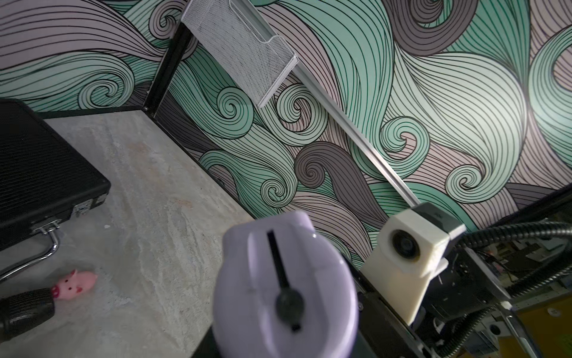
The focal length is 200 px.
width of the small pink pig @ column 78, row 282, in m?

About 0.030 m.

